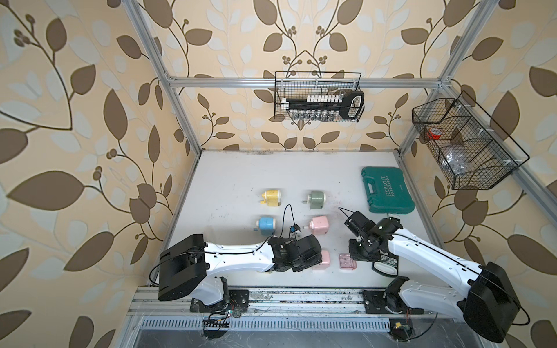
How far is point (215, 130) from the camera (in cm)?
115.6
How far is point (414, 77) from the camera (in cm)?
93.0
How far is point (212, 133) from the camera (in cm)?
117.7
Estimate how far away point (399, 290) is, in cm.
63.7
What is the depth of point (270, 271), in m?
0.569
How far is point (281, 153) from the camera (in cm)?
123.1
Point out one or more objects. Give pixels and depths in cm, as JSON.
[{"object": "clear plastic bag", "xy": [450, 160], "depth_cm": 71.4}, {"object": "black socket holder rail", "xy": [350, 103], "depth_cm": 84.6}]
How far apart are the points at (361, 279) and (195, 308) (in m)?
0.603
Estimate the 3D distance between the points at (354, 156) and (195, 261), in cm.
97.0
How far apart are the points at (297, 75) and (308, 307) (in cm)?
90.8
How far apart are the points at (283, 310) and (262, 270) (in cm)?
30.8
